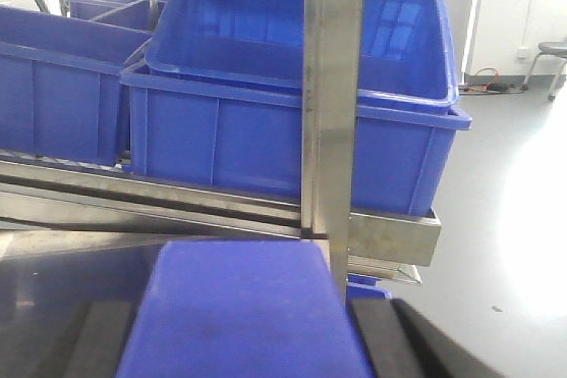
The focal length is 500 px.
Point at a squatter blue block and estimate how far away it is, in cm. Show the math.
Location: (244, 364)
Endpoints: (125, 349), (362, 349)
Size in the image = 362 - 125 = 237 px
True size ≈ 4.1 cm
Distance = focal length * true size / size in the image = 500 * 4.1 / 237 = 8.6 cm
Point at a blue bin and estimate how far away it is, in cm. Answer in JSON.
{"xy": [11, 78], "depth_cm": 73.7}
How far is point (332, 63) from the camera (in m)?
0.57
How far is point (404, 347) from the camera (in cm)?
9.3
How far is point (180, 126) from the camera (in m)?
0.70
